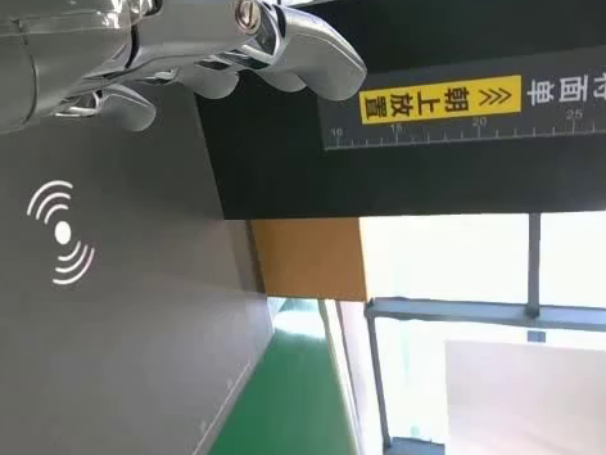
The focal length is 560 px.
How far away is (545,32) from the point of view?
0.992 ft

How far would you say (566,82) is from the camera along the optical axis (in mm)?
309

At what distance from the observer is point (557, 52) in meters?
0.30

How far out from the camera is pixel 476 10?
1.008ft

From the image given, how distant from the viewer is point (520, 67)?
0.31 m

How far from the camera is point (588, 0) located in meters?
0.29
